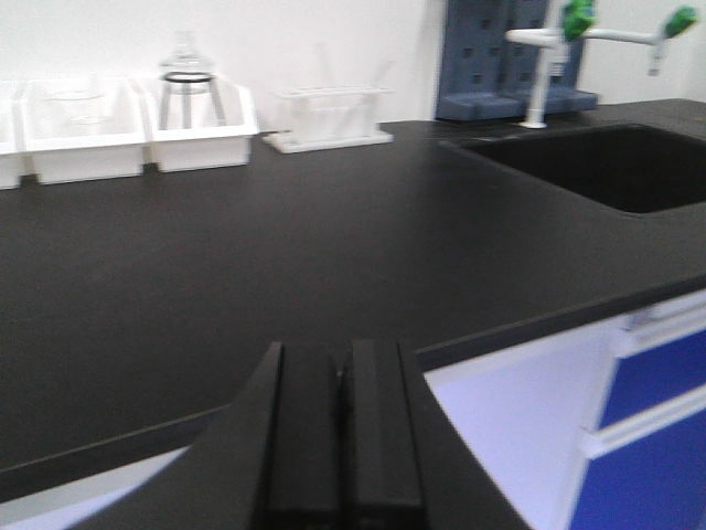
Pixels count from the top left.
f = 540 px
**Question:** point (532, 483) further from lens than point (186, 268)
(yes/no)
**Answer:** Yes.

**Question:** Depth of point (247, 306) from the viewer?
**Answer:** The photo places point (247, 306) at a depth of 486mm.

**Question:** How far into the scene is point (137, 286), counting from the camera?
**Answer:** The camera sees point (137, 286) at a depth of 513mm.

